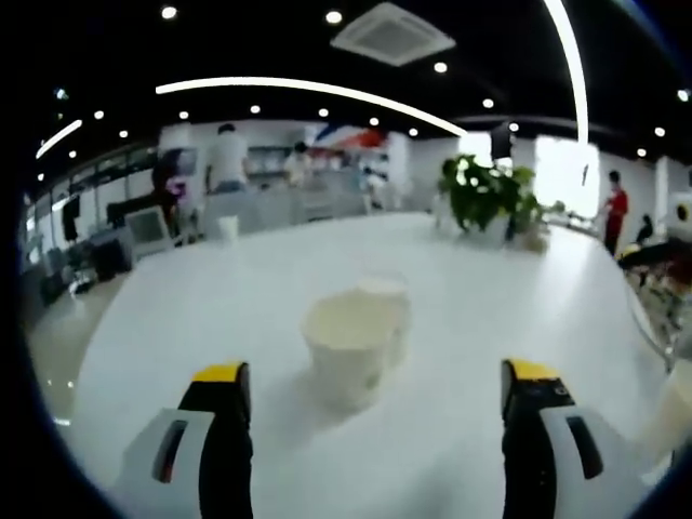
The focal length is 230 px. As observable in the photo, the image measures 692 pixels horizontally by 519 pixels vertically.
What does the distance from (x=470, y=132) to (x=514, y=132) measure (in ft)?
3.840

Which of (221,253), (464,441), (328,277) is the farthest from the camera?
(221,253)

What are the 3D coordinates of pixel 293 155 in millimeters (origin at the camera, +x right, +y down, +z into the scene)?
(-1290, -1907, 3513)

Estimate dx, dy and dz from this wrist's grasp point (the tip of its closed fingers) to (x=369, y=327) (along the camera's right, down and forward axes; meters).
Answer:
(0.003, -0.005, 0.043)

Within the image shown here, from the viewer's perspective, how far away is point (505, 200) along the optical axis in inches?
23.39

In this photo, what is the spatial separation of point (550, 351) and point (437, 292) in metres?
0.216

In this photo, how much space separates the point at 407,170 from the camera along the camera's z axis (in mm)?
6179

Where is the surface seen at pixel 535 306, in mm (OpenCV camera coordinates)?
(295, 72, 323)

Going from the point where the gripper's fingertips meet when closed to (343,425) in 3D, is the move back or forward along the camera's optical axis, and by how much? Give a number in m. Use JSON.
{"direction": "forward", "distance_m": 0.030}

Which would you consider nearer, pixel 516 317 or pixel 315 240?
pixel 516 317

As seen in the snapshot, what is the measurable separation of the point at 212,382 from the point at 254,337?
0.650 feet

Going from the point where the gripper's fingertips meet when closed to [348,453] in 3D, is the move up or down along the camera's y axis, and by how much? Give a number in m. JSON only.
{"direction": "down", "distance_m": 0.090}

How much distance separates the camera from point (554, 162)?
10.855 ft

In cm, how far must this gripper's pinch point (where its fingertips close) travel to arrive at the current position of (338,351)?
3.1

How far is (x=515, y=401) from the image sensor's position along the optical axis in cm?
6.3

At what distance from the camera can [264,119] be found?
147.98 inches

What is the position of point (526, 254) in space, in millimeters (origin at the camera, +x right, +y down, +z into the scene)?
(506, -35, 614)

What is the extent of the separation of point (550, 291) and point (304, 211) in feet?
3.055

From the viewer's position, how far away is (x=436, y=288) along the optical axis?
39.9 cm

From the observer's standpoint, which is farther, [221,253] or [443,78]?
[443,78]

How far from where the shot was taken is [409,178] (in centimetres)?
628.2

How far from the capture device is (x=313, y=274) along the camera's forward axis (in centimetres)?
44.9

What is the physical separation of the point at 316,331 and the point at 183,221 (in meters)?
2.994

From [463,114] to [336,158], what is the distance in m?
3.113

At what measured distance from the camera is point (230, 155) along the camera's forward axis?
1.711 meters

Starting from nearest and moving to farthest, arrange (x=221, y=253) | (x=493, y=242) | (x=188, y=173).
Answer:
(x=221, y=253) → (x=493, y=242) → (x=188, y=173)

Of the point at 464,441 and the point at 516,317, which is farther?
the point at 516,317
